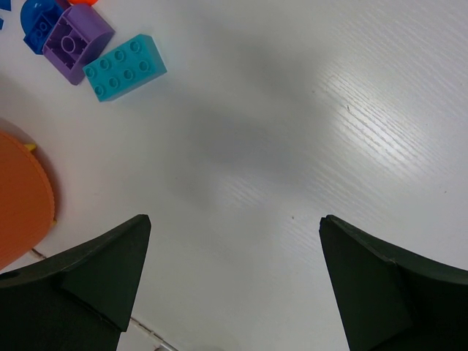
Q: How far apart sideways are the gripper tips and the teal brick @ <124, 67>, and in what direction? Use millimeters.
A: 91 mm left, roughly.
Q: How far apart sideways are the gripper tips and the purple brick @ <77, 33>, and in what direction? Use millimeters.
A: 130 mm left, roughly.
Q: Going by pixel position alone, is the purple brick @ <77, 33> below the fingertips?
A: No.
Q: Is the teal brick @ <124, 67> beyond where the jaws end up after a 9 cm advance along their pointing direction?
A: Yes
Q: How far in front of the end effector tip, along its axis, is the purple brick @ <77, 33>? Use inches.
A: The purple brick @ <77, 33> is 6.6 in ahead.
